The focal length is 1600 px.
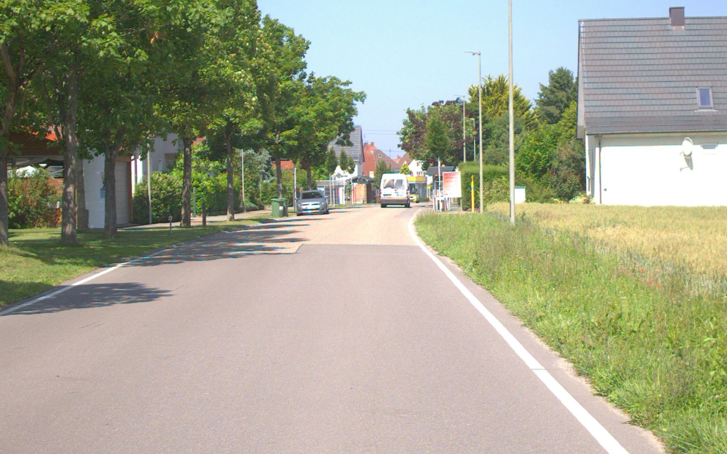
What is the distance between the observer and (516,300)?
20513 millimetres

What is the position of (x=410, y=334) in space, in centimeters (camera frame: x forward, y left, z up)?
(1619, -48, -108)

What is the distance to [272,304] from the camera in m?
19.8

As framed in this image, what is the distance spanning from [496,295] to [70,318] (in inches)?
245

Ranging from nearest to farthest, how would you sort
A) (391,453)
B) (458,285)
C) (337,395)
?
(391,453) → (337,395) → (458,285)

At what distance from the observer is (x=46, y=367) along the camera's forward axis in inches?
529

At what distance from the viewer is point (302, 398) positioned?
11.4 metres

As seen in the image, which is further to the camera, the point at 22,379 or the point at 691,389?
the point at 22,379

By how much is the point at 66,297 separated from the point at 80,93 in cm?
1868

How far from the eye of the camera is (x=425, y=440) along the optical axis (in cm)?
953

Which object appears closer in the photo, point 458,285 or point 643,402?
point 643,402

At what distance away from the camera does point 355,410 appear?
10.8 m

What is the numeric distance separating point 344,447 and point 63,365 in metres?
4.94

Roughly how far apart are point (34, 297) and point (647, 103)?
196 feet

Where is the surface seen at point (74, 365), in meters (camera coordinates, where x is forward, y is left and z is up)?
(13.51, 2.44, -1.16)

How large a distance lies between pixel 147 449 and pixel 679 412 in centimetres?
324

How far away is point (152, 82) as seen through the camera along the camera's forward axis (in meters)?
39.4

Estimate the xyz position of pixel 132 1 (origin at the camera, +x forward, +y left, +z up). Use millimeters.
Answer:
(30098, 4354, 4230)

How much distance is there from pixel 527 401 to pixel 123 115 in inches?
1194

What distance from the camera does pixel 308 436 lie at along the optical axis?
9698mm

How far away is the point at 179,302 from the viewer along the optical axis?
2090cm

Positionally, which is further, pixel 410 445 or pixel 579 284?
pixel 579 284

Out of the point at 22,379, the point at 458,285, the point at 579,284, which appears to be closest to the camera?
the point at 22,379
